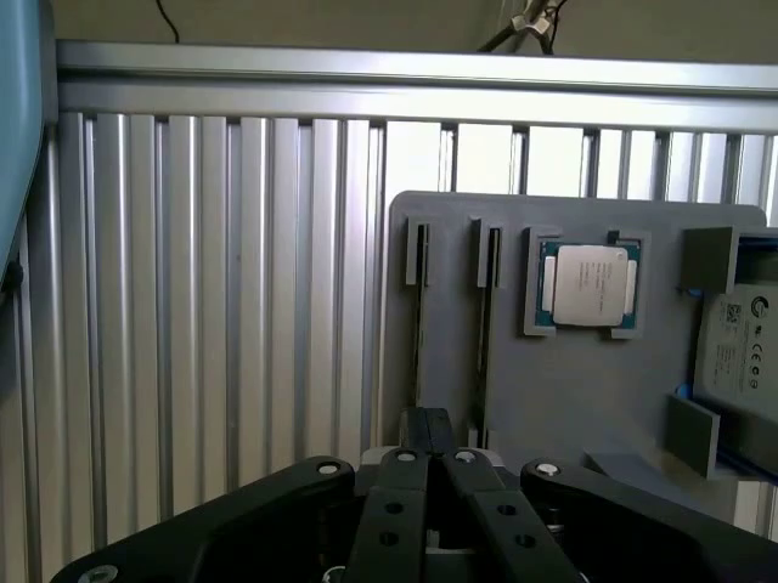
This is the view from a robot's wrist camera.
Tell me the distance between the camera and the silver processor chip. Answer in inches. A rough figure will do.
10 in.
